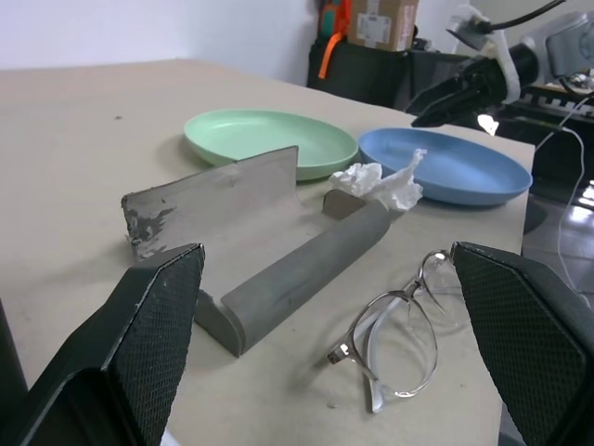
The surface at <422, 216> and the surface at <486, 273>: which of them is farther from the lens?
Answer:
surface at <422, 216>
What distance separates the surface at <422, 216> from the surface at <109, 311>? Measure in centimeters. A rough figure will do.
Answer:
29
Quick one: depth of the surface at <249, 318>? Measure in centimeters. A rough figure will do.
Answer:
17
The surface at <486, 273> and the surface at <109, 304>: distance? Measure in centimeters. A rough figure will do.
Answer:
8
Does the surface at <63, 224> lie farther from the camera than the surface at <503, 313>? Return a boolean.
Answer:
true
